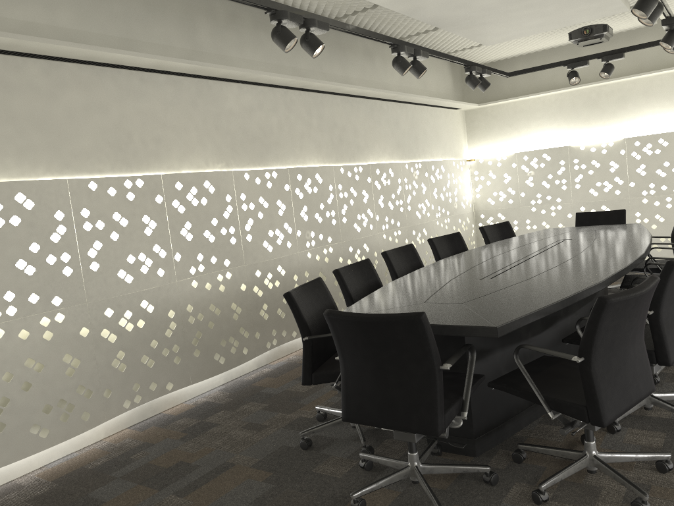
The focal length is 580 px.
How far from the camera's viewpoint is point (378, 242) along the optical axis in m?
5.48

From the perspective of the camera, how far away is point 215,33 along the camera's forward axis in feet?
13.0

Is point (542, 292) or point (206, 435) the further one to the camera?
point (206, 435)

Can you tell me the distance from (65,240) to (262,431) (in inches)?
55.5

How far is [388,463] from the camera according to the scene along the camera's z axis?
2.37 m

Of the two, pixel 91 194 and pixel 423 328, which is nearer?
pixel 423 328

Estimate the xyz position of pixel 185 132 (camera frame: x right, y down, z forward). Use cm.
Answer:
(-96, -77, 373)

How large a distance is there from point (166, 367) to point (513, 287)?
206 centimetres

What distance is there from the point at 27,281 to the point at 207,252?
116 centimetres

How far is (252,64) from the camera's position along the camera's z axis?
167 inches

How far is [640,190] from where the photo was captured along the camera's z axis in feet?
20.7

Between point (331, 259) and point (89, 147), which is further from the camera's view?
point (331, 259)

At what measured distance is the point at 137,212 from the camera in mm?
3349

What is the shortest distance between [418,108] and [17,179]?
4.46m

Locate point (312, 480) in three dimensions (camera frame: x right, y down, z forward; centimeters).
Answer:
(-10, 95, 245)

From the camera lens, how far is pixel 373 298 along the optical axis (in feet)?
9.29

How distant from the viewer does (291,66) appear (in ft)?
15.2

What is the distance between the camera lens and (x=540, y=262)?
3.33m

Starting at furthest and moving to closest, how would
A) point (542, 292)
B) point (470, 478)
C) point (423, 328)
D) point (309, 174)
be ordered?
point (309, 174)
point (542, 292)
point (470, 478)
point (423, 328)

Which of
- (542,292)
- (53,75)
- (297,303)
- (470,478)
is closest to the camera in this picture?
(470,478)

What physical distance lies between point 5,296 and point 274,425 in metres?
1.47

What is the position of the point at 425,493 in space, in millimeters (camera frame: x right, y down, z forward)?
(340, 924, 2242)

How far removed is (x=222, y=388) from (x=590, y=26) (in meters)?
4.34
